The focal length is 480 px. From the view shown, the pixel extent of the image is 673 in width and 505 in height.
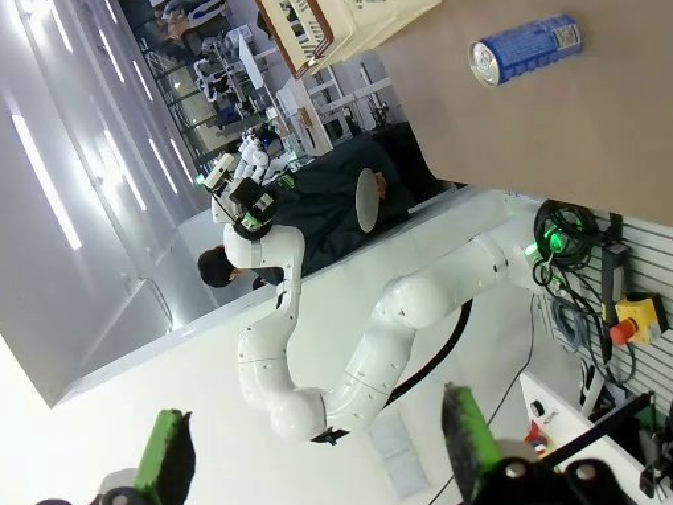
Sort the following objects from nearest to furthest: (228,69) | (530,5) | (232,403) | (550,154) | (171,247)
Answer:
1. (530,5)
2. (550,154)
3. (232,403)
4. (171,247)
5. (228,69)

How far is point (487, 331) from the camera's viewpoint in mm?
1632

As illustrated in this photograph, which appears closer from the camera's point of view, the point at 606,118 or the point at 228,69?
the point at 606,118

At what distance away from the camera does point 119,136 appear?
5.017 meters

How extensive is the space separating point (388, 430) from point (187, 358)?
79.1 centimetres

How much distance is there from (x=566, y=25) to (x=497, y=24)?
16.1cm

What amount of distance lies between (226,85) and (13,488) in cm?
573.5

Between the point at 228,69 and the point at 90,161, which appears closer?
the point at 90,161

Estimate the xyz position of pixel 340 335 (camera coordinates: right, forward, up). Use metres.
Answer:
(0.015, 1.709, -0.301)

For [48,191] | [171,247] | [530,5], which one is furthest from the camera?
[171,247]

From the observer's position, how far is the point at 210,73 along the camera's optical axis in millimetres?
6304

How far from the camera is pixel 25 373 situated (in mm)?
1689

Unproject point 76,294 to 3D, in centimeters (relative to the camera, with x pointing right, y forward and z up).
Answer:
(-161.4, 262.8, -24.2)

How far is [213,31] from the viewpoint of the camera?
6321mm

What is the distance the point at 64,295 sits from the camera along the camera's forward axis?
2470 mm

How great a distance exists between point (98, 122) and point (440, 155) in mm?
4592

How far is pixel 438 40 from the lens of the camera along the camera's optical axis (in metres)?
0.757

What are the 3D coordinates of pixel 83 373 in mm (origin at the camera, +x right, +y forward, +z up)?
(-1344, 2218, -631)

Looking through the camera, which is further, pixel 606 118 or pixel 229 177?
pixel 229 177

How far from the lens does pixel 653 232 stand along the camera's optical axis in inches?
25.90

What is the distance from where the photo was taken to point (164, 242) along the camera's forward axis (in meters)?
4.879

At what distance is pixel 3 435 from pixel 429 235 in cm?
208.5

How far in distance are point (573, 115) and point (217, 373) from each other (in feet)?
4.757
